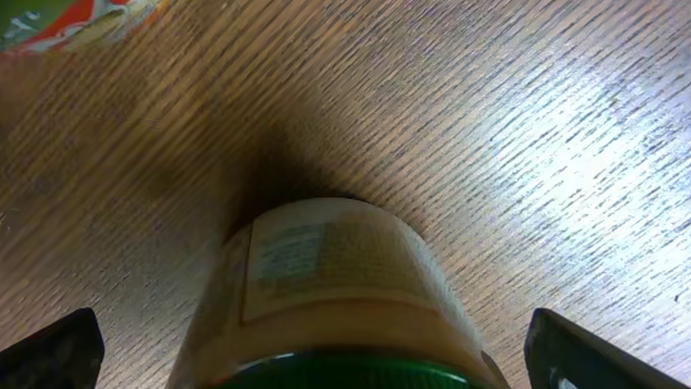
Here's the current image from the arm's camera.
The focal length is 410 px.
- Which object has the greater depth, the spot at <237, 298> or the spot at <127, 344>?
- The spot at <127, 344>
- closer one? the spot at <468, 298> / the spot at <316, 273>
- The spot at <316, 273>
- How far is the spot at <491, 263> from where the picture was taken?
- 128 millimeters
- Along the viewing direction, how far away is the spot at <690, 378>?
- 153 millimeters
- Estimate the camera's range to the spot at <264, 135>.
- 106 millimeters
